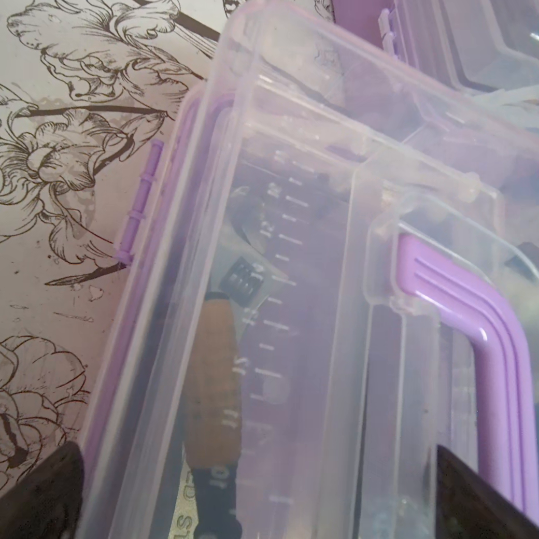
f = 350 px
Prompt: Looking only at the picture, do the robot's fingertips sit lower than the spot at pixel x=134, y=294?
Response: Yes.

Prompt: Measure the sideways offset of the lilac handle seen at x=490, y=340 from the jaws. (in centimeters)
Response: Close to 8 centimeters to the right.

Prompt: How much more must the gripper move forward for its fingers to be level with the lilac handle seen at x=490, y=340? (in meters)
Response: 0.03 meters more.

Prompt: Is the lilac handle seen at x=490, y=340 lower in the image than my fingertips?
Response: No.

